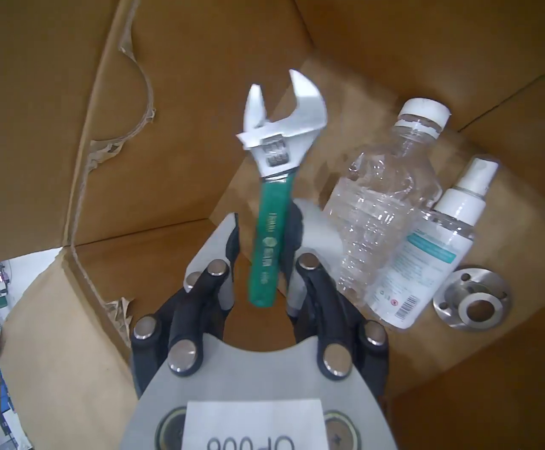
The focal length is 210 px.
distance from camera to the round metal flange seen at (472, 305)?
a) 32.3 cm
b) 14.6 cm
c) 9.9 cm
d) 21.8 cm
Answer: b) 14.6 cm
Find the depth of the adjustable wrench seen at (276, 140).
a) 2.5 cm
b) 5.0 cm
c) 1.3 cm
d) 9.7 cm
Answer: d) 9.7 cm
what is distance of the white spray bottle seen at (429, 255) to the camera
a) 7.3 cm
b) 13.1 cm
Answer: b) 13.1 cm
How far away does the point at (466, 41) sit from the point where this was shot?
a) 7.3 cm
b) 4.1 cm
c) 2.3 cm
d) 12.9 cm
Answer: a) 7.3 cm
